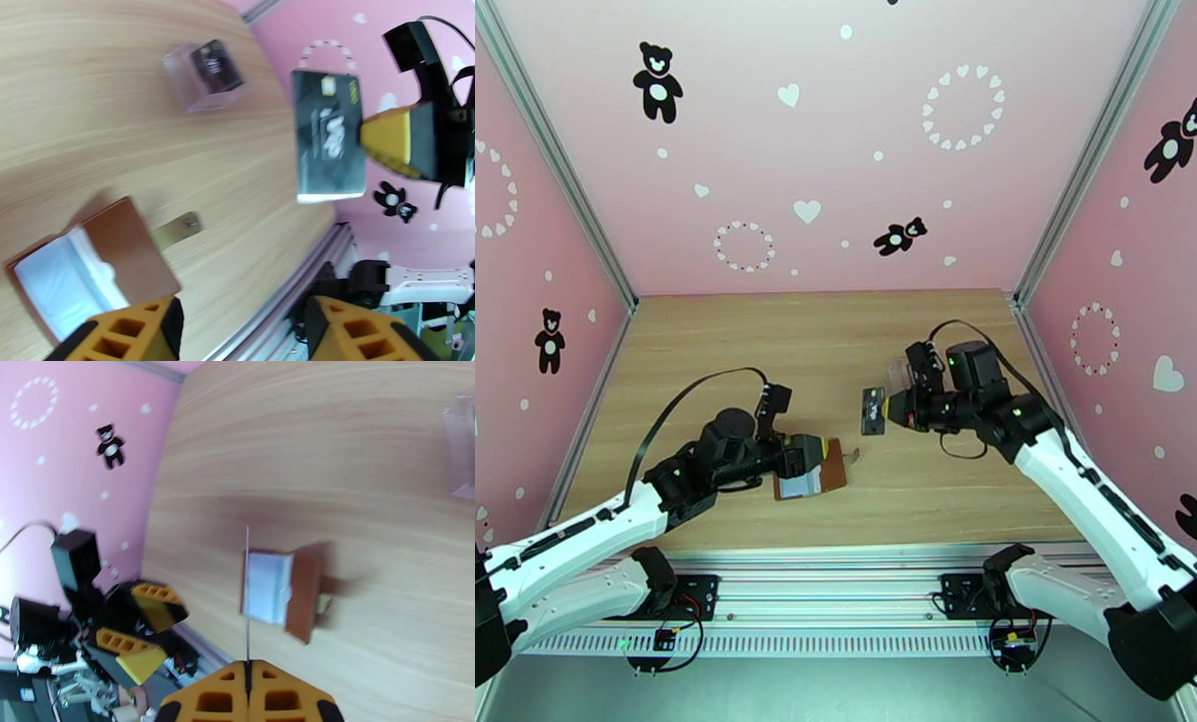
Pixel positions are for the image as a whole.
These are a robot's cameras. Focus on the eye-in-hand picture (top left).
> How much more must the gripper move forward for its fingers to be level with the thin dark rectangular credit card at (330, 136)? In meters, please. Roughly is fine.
0.09 meters
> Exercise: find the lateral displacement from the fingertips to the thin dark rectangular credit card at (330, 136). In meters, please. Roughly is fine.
right: 0.06 meters
